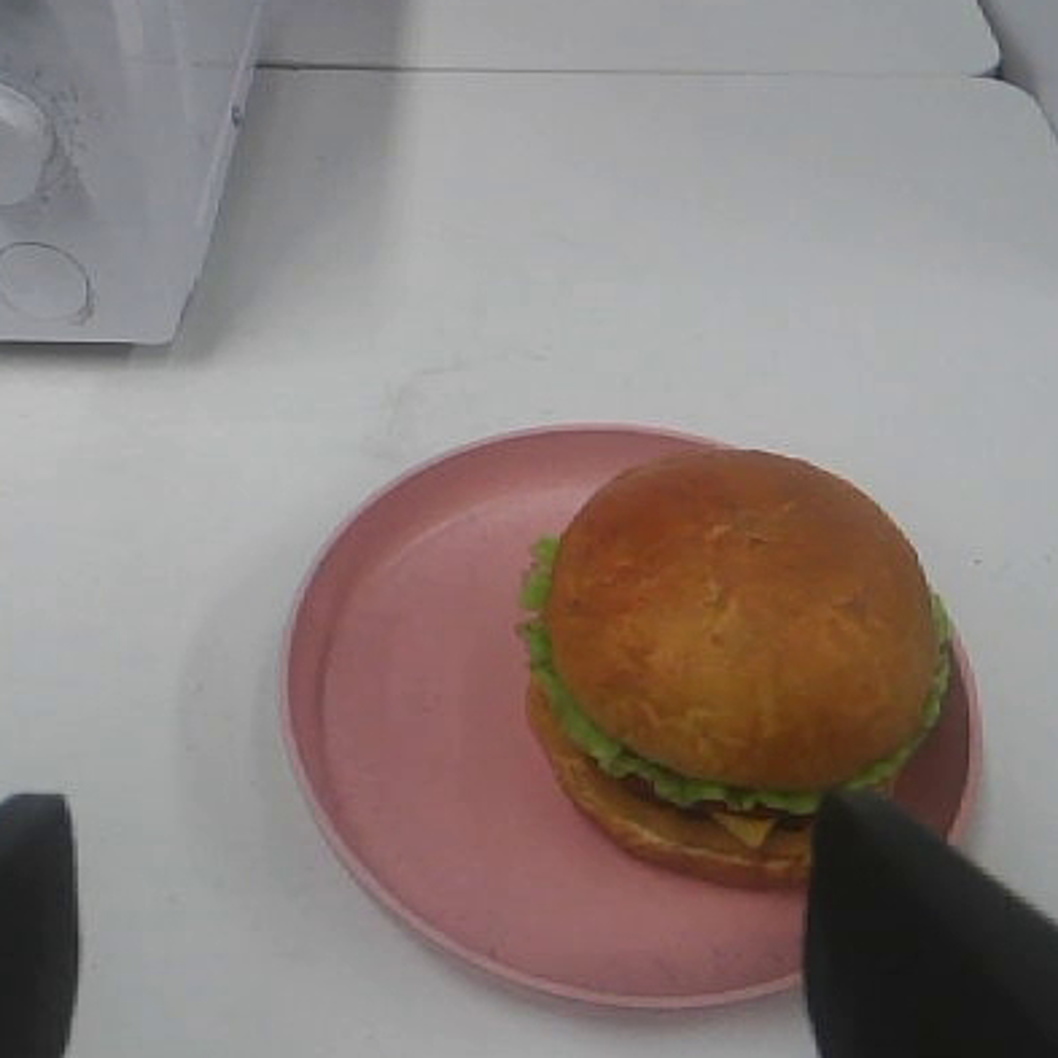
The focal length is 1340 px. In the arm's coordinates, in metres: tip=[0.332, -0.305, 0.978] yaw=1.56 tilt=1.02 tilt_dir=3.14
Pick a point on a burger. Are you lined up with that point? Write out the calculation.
Burger: at (741, 652)
Spot straight below the gripper: below the picture
Gap right in the picture ≈ 0.077 m
Gap up in the picture ≈ 0.128 m
Picture right, in the arm's axes = (cos(yaw), sin(yaw)) = (cos(1.56), sin(1.56)) = (0.011, 1.000)
Picture up, in the arm's axes = (-sin(yaw), cos(yaw)) = (-1.000, 0.011)
Move = gap right × picture right + gap up × picture up = 0.077 × (0.011, 1.000) + 0.128 × (-1.000, 0.011) = (-0.127, 0.078) m
Target = tip + move = (0.332, -0.305) + (-0.127, 0.078) = (0.205, -0.227) m
Distance to move = √((-0.127)² + 0.078²) = 0.149 m
Lined up (within 0.02 m)? 0.149 ≥ 0.02, so no
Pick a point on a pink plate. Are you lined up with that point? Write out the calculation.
Pink plate: at (421, 722)
Spot straight below the gripper: below the picture
Gap right in the picture ≈ -0.002 m
Gap up in the picture ≈ 0.162 m
Picture right, in the arm's axes = (cos(yaw), sin(yaw)) = (cos(1.56), sin(1.56)) = (0.011, 1.000)
Picture up, in the arm's axes = (-sin(yaw), cos(yaw)) = (-1.000, 0.011)
Move = gap right × picture right + gap up × picture up = -0.002 × (0.011, 1.000) + 0.162 × (-1.000, 0.011) = (-0.162, 0.000) m
Target = tip + move = (0.332, -0.305) + (-0.162, 0.000) = (0.170, -0.305) m
Distance to move = √((-0.162)² + 0.000²) = 0.162 m
Lined up (within 0.02 m)? 0.162 ≥ 0.02, so no
